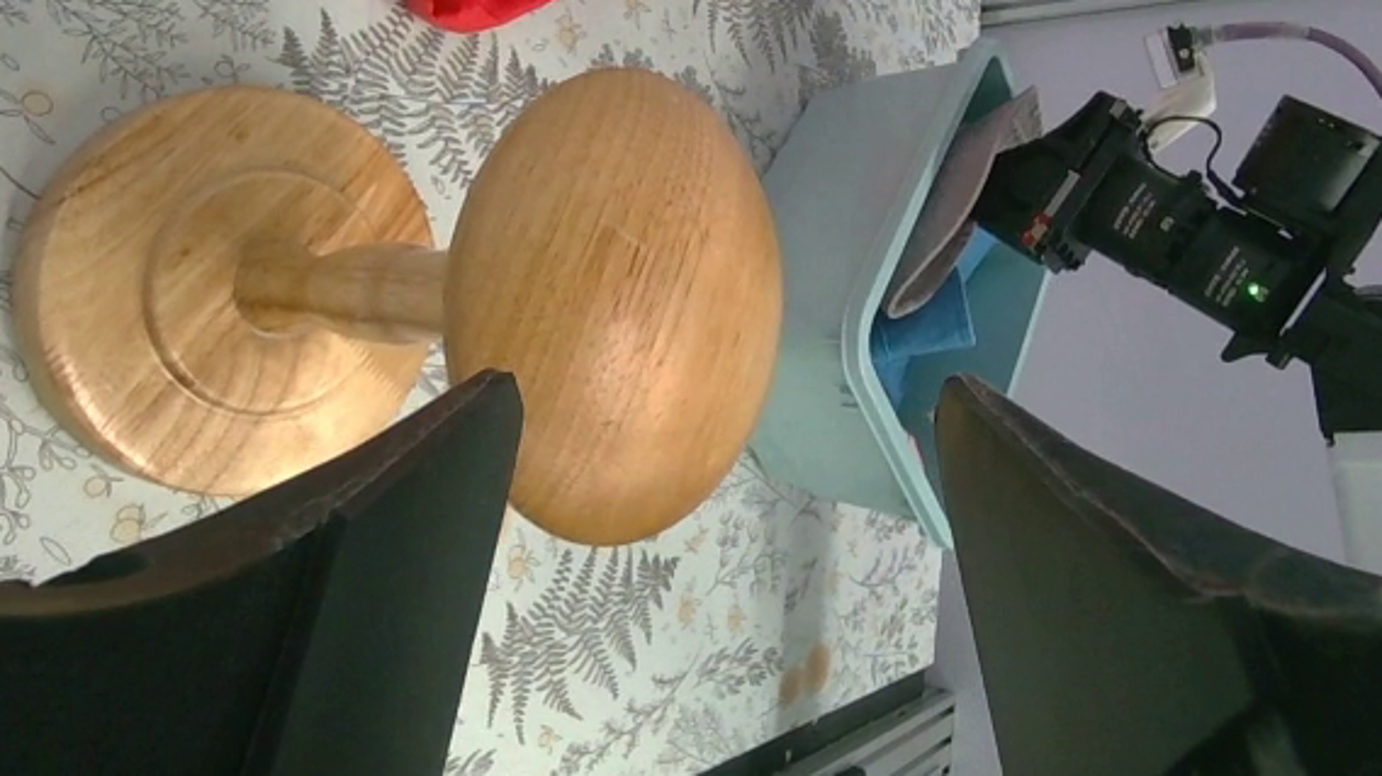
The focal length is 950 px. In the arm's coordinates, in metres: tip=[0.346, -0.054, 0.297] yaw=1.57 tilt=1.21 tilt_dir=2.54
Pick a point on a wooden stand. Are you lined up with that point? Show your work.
Wooden stand: pixel (234, 288)
Going straight down, the gripper lands at: (28, 321)
Error right in the picture ~ 0.059 m
Error up in the picture ~ 0.009 m
Picture right, in the arm's axes = (cos(yaw), sin(yaw)) = (cos(1.57), sin(1.57)) = (0.001, 1.000)
Picture up, in the arm's axes = (-sin(yaw), cos(yaw)) = (-1.000, 0.001)
Move = error right * picture right + error up * picture up = 0.059 * (0.001, 1.000) + 0.009 * (-1.000, 0.001) = (-0.009, 0.059) m
Goal = tip + move = (0.346, -0.054) + (-0.009, 0.059) = (0.337, 0.005) m
Length of the move = sqrt((-0.009)**2 + 0.059**2) = 0.060 m
Lined up (within 0.02 m)? 0.060 >= 0.02, so no
